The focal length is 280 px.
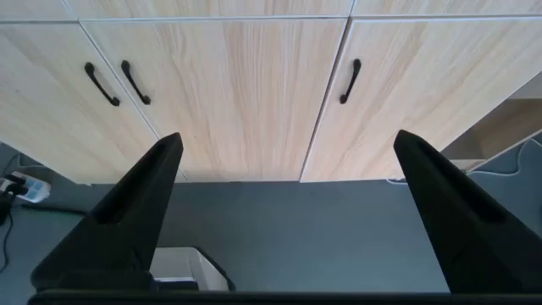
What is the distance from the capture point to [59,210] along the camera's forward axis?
3.407ft

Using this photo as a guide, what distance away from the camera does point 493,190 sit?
1226mm

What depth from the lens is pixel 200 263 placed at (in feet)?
2.961

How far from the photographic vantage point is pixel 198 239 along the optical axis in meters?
1.031

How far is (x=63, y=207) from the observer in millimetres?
1045

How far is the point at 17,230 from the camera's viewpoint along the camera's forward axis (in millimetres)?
998

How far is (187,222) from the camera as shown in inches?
41.55

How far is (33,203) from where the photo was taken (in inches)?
41.04

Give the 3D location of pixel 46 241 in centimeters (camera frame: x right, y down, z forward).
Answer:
(-80.2, 32.2, 98.8)

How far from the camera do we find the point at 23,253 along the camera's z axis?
3.174 ft
